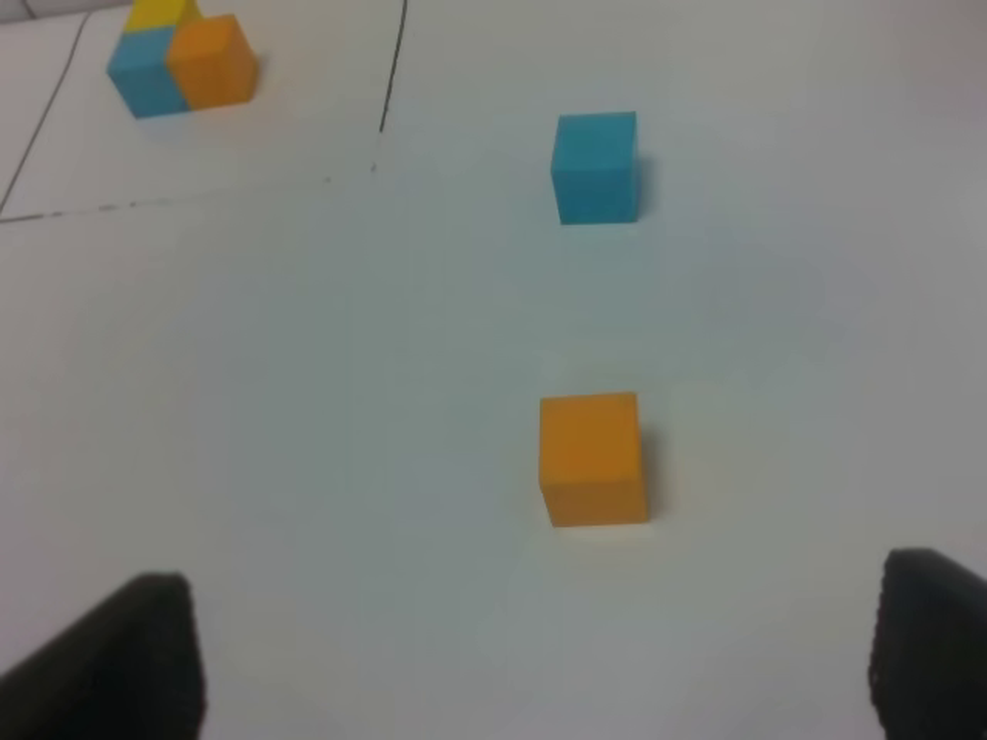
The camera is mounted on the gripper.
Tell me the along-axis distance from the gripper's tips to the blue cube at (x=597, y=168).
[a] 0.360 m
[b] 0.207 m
a
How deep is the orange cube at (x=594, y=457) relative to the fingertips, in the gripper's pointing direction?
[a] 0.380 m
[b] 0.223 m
b
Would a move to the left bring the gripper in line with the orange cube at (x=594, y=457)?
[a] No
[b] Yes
a
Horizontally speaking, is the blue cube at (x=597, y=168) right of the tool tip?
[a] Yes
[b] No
a
